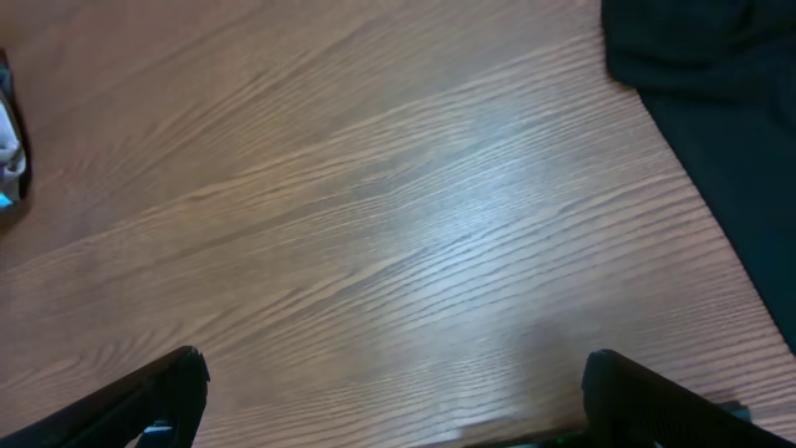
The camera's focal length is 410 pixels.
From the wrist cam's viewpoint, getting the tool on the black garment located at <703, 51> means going up.
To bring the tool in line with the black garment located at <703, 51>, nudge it right.
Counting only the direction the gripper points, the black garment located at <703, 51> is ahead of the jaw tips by 305 millimetres.
